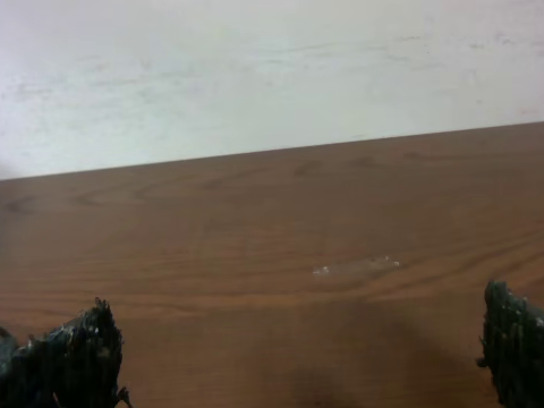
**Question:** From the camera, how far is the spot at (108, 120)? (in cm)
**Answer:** roughly 60.1 cm

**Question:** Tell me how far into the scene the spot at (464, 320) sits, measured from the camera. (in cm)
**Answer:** roughly 28.0 cm

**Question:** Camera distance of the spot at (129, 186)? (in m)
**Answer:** roughly 0.575 m

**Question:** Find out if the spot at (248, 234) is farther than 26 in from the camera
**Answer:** nope

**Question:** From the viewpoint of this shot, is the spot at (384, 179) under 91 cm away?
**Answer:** yep

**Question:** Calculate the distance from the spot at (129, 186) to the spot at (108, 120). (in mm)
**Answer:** roughly 118 mm

